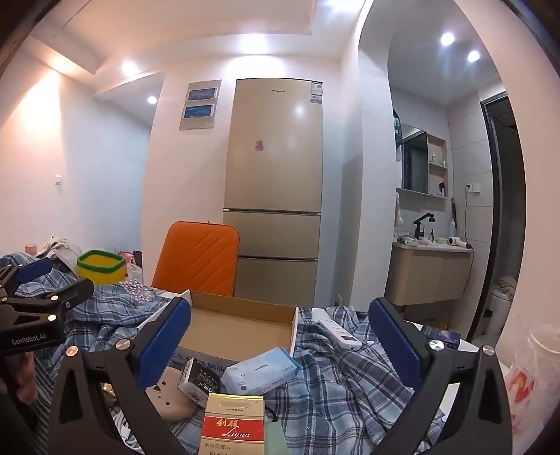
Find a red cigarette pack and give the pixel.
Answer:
(232, 422)

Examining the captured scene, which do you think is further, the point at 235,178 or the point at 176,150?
the point at 176,150

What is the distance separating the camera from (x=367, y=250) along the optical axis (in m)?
1.204

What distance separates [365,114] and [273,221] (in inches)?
35.33

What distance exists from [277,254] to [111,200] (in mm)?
2826

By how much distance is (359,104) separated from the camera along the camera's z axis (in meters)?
1.144

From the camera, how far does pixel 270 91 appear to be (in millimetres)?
1033

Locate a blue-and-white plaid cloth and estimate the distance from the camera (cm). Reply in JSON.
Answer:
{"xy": [342, 378], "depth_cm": 24.8}

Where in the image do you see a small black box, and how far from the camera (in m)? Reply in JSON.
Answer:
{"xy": [199, 378], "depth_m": 0.188}

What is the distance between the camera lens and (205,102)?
150.8 cm

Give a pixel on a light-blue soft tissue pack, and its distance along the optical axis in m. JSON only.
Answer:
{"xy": [260, 370], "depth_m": 0.202}

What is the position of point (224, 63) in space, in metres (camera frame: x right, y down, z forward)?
(-0.511, -1.588, 1.463)

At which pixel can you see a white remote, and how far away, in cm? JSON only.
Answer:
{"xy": [338, 332], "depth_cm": 34.3}

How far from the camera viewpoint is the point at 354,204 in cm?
129.8

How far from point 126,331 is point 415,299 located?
1573 mm

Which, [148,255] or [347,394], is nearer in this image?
[347,394]

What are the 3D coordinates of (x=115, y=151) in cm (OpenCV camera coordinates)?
(-241.2, -124.5, 227.8)

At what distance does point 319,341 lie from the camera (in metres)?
0.337

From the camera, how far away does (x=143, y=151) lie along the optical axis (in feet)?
9.510

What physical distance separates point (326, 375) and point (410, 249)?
3.900 feet

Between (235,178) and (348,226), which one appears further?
(348,226)

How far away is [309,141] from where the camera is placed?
1.071 meters
